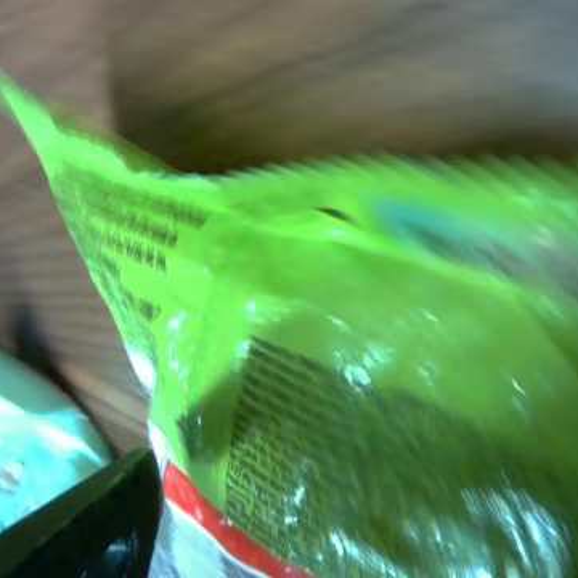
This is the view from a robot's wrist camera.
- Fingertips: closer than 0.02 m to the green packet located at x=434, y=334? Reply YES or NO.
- NO
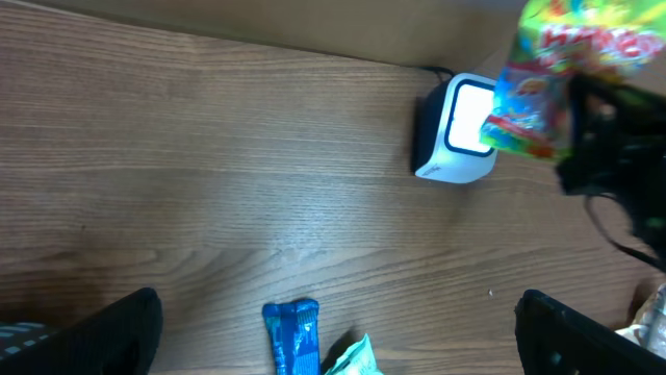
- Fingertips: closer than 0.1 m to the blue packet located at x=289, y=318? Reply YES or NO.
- NO
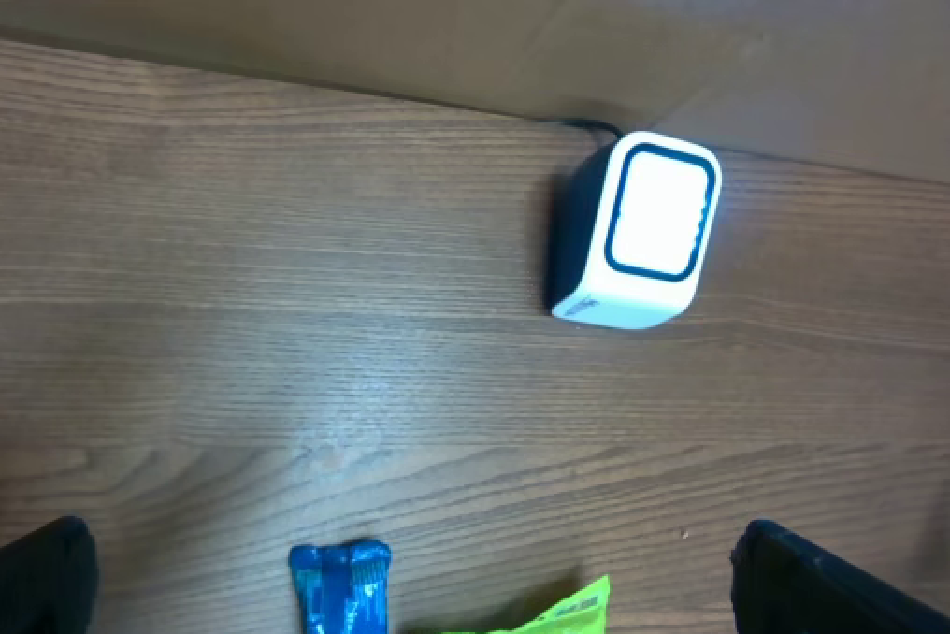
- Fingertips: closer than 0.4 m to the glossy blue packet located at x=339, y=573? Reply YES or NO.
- YES
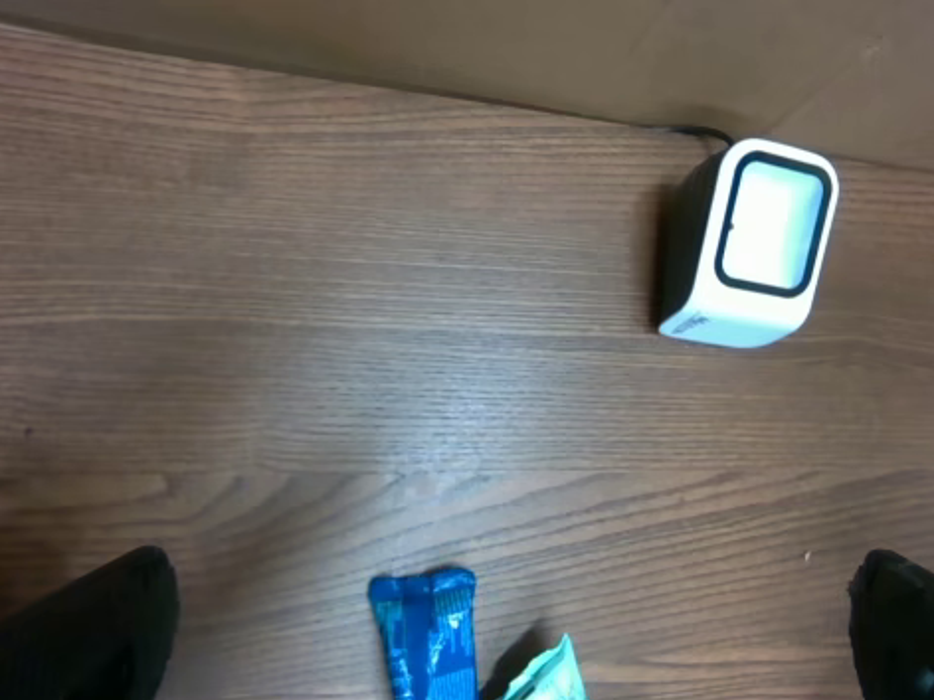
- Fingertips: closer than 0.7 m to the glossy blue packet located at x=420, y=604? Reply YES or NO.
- YES
